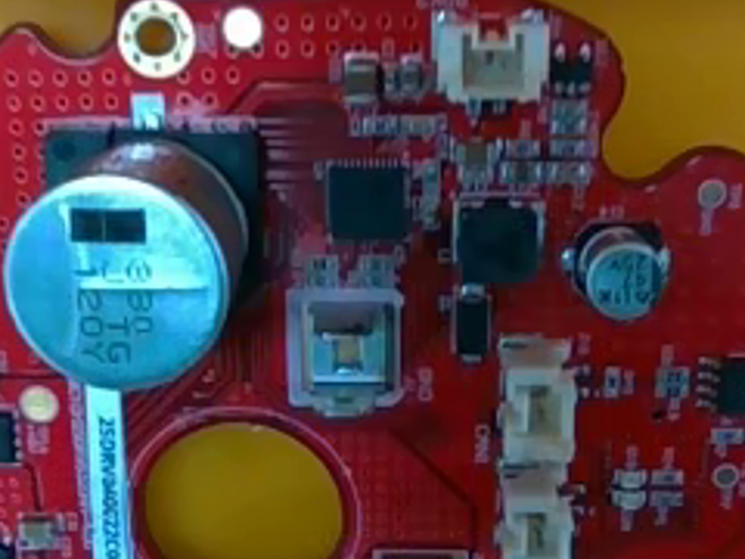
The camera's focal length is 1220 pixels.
Input: Before I pick it up, is the capacitor near (144, 259) wider than 4 cm? True or false?
Output: false
Input: Need depth of the capacitor near (144, 259) from the camera. I need it in cm. No need to be exact. Number only.
Output: 9
